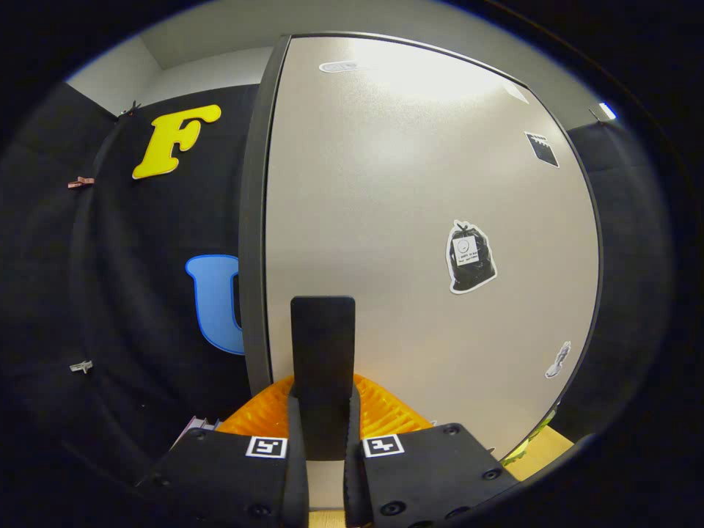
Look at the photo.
(1) What is the depth value of the shoe cabinet door near (422, 183)? No need to be exact. Use a full sentence.
Solution: The distance between the lens and the shoe cabinet door near (422, 183) is 0.15m.
(2) Checking: how far is pixel (152, 265) from my camera right now? No need to be exact. Use a full sentence.
Solution: Looking through the camera, pixel (152, 265) is about 0.45m away.
(3) Which one is closer to the lens, the black upright bar handle near (323, 337) or pixel (449, 282), in this image? Use a full sentence.
Solution: Of the black upright bar handle near (323, 337) and pixel (449, 282), the shallower in depth is the black upright bar handle near (323, 337).
(4) Kindly provide the distance between the black upright bar handle near (323, 337) and the shoe cabinet door near (422, 183). No need to be exact. Use a full sentence.
Solution: Measured point to point, the black upright bar handle near (323, 337) and the shoe cabinet door near (422, 183) are 0.13m apart.
(5) How far into the scene is pixel (194, 288), counting from the camera? No need to be exact. Use a full sentence.
Solution: Seen from the camera, pixel (194, 288) lies at a depth of 0.48m.
(6) camera to pixel (229, 103) distance pls
No need to be exact. Use a full sentence.
Solution: From where the picture was taken, pixel (229, 103) is about 0.53m away.
(7) Pixel (318, 323) closer than pixel (390, 278)? Write 1 for yes and 0 for no.
Solution: 1
